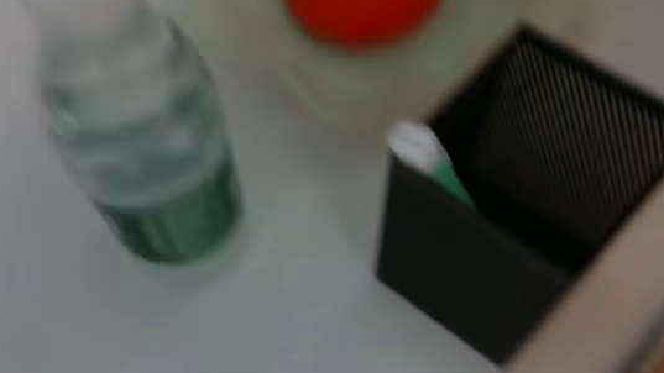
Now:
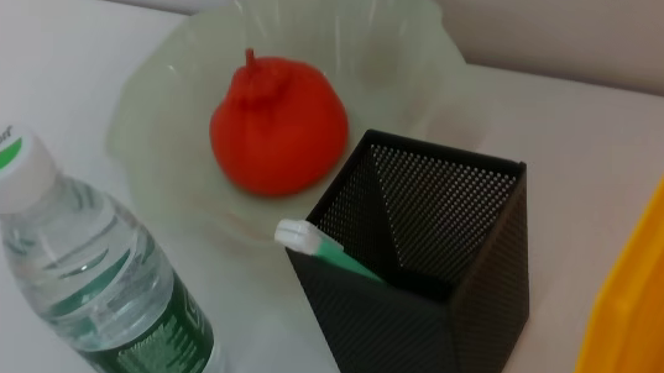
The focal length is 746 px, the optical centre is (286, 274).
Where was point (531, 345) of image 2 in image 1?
[586, 291]
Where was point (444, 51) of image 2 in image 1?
out of view
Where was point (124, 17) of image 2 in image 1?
out of view
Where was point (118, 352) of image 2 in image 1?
[145, 213]
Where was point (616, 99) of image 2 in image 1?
out of view
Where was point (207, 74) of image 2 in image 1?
out of view
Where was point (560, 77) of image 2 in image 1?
out of view
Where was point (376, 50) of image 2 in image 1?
out of view
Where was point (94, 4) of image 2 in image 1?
out of view
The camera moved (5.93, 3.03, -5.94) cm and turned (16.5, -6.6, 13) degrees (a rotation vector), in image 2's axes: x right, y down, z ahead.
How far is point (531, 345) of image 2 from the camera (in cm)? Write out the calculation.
In image 1: (586, 291)
Lens distortion: small
Without the rotation = (586, 291) rotated by (-16.5, 6.6, -13) degrees = (726, 432)
Parallax in x = 726 - 531 = 195 px
Pixels from centre = 726 - 286 = 440 px
Depth = (focal length * move right - pixels from centre * move ahead) / parallax = (746 * 5.93 - 440 * (-5.94)) / 195 = (4423.78 - (-2613.6)) / 195 = 7037.38 / 195 = 36.1 cm
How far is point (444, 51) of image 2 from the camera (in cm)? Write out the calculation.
In image 1: out of view, so can't triangulate
Depth ≈ 42.8 cm
